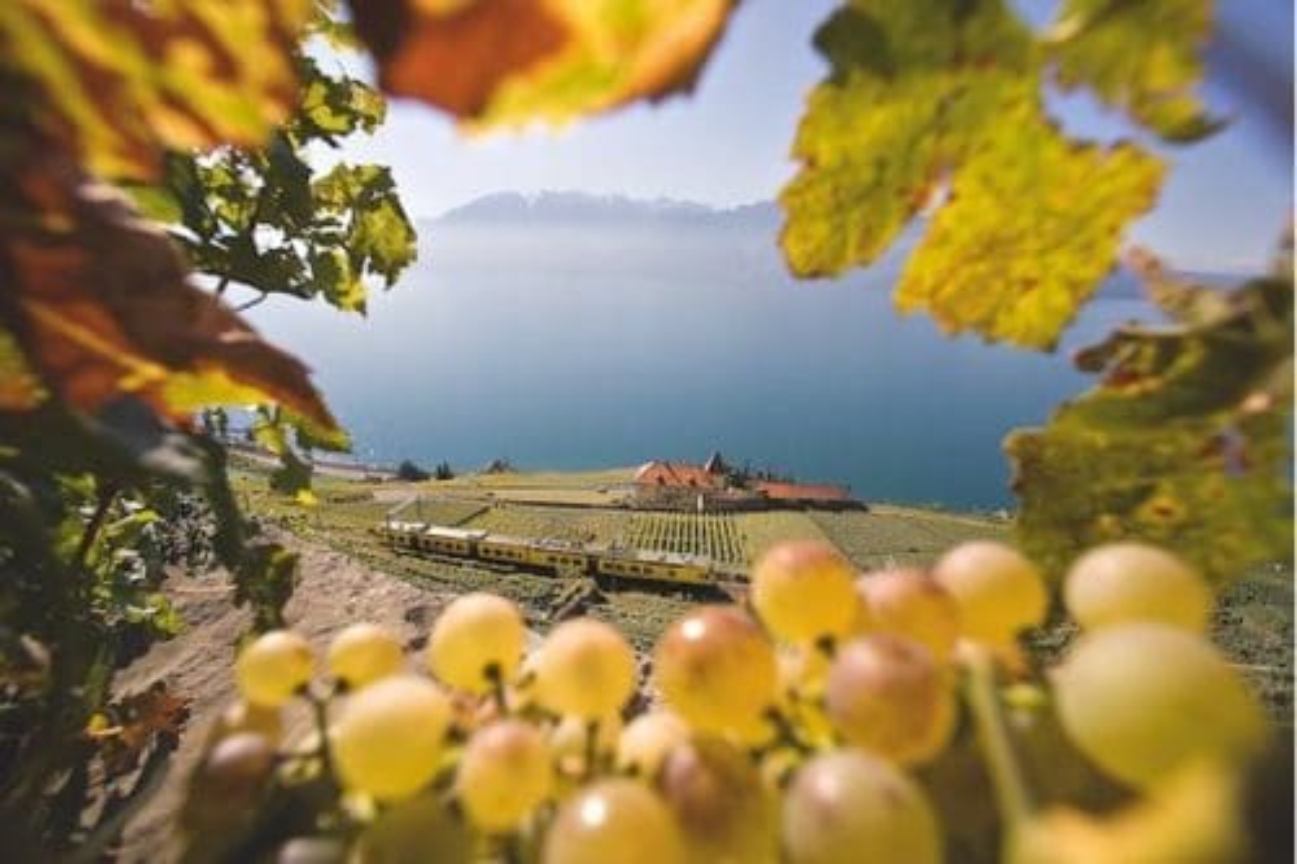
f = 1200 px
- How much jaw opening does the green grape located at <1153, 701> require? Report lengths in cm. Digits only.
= 1.7
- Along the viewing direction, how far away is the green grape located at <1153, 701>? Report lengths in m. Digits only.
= 0.097
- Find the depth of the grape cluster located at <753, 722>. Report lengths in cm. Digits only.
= 10.0
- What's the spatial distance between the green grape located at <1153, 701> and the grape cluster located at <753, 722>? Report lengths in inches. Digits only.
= 1.3
